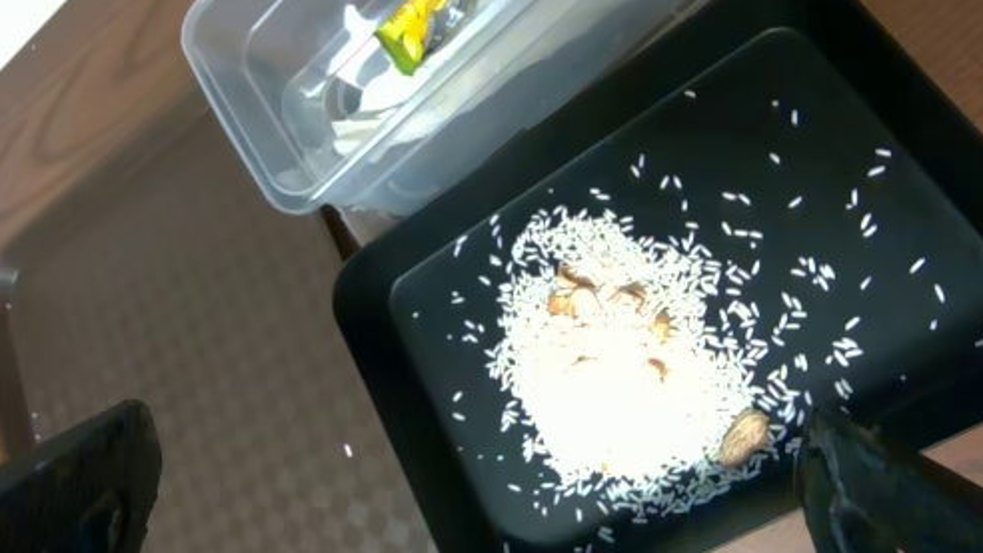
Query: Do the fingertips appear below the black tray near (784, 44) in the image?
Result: yes
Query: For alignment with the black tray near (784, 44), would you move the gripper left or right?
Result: right
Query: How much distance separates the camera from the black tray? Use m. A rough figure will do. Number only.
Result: 0.30
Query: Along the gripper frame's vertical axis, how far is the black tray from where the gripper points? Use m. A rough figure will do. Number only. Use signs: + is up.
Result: 0.02
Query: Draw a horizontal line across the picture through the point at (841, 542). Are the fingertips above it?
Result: yes
